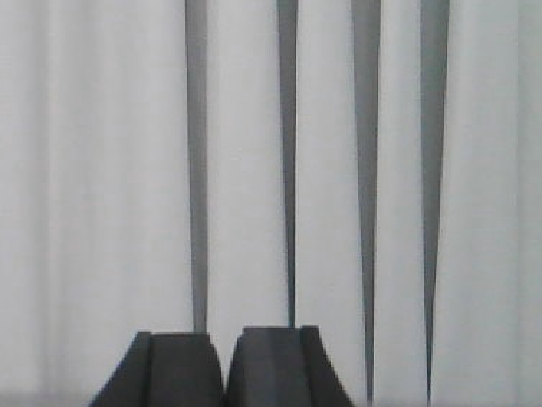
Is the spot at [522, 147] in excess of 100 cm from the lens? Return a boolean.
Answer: false
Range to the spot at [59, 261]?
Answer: 77.8 cm
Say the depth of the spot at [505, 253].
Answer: 76.0 cm
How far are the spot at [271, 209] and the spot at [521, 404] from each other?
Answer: 33.4 cm
